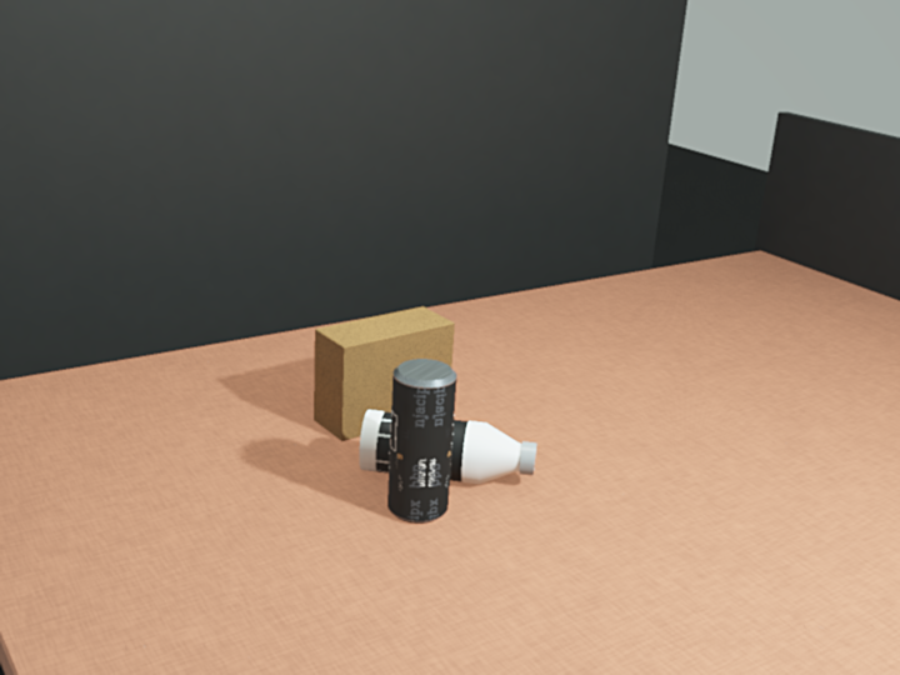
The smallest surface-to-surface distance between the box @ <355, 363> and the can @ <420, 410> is 116mm.
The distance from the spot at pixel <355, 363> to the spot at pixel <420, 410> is 169mm.
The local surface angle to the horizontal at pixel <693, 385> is 0 deg.
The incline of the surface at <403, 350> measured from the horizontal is 90 deg.
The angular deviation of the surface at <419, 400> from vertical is 0 deg.
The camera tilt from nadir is 68 deg.
